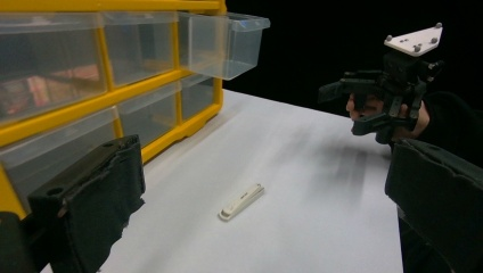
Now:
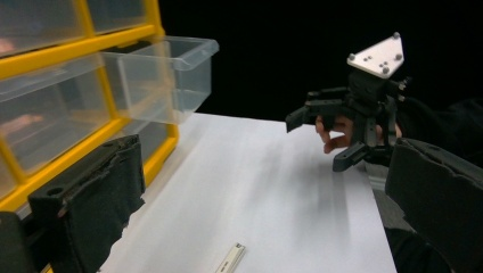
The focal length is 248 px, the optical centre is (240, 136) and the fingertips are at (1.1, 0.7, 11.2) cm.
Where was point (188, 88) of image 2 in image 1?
[239, 58]
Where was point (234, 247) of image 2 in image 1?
[255, 185]
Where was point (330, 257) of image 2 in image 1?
[338, 212]
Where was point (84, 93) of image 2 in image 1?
[158, 42]
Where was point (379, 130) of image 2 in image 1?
[404, 108]
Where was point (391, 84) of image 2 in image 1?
[422, 65]
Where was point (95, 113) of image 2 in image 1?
[162, 62]
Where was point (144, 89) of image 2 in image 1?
[202, 56]
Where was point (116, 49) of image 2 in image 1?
[188, 14]
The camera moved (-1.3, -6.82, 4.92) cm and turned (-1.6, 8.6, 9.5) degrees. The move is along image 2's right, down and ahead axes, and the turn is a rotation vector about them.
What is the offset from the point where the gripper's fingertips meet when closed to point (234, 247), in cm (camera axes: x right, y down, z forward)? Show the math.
In image 1: (255, 185)
Lens distortion: small
With the camera's turn undone = (255, 185) rotated by (1.6, -8.6, -9.5) degrees = (225, 178)
Shift in y = 178 - 247 = -69 px
Pixels from centre = 178 - 136 = 42 px
Depth = (focal length · move down - pixels from centre · move ahead) / shift = (248 · (-6.82) - 42 · 4.92) / (-69) = (-1691.36 - 206.64) / (-69) = -1898 / (-69) = 27.5 cm
Right of the camera ≈ -0.6 cm
Down from the camera ≈ 12.5 cm
Offset = (right, down, depth) - fingertips = (-0.6, 12.5, 27.5) - (1.1, 0.7, 11.2) = (-1.7, 11.8, 16.3) cm
Between the fingers? no
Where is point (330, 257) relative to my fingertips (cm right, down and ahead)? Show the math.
In image 1: (338, 212)
Lens distortion: small
With the camera's turn undone = (338, 212) rotated by (1.6, -8.6, -9.5) degrees = (307, 188)
Shift in y = 188 - 257 = -69 px
Pixels from centre = 188 - 136 = 52 px
Depth = (focal length · move down - pixels from centre · move ahead) / shift = (248 · (-6.82) - 52 · 4.92) / (-69) = (-1691.36 - 255.84) / (-69) = -1947.2 / (-69) = 28.2 cm
Right of the camera ≈ 10.5 cm
Down from the camera ≈ 14.1 cm
Offset = (right, down, depth) - fingertips = (10.5, 14.1, 28.2) - (1.1, 0.7, 11.2) = (9.4, 13.4, 17.0) cm
Between the fingers? no
